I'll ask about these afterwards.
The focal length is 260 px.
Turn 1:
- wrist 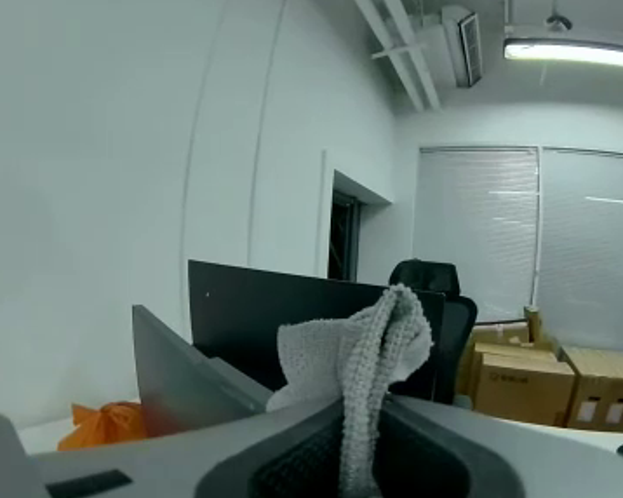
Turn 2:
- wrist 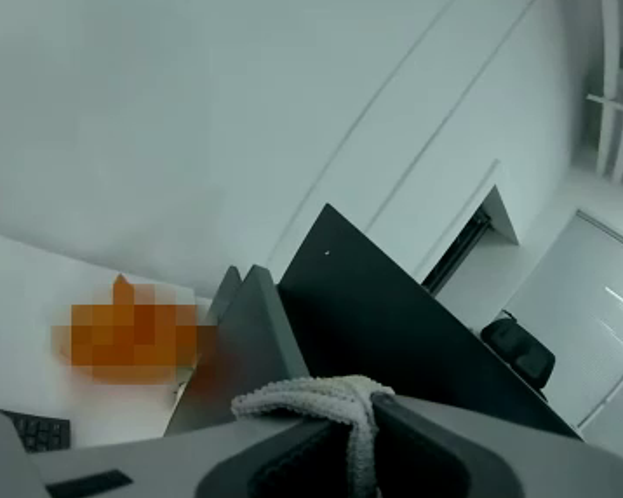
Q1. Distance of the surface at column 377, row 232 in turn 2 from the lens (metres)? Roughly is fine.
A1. ~1.1 metres

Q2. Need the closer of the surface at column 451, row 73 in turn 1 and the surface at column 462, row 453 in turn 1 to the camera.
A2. the surface at column 462, row 453 in turn 1

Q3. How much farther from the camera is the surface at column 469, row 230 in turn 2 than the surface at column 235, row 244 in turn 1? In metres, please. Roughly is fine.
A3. 0.9 metres

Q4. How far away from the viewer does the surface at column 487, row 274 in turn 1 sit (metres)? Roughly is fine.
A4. ~2.0 metres

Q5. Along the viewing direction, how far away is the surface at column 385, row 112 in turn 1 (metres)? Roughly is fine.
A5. ~2.3 metres

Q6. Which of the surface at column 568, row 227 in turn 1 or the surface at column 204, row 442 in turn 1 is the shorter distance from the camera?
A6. the surface at column 204, row 442 in turn 1

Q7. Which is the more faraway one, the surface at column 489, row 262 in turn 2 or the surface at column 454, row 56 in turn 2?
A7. the surface at column 489, row 262 in turn 2

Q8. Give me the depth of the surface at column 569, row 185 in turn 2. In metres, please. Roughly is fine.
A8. ~1.7 metres

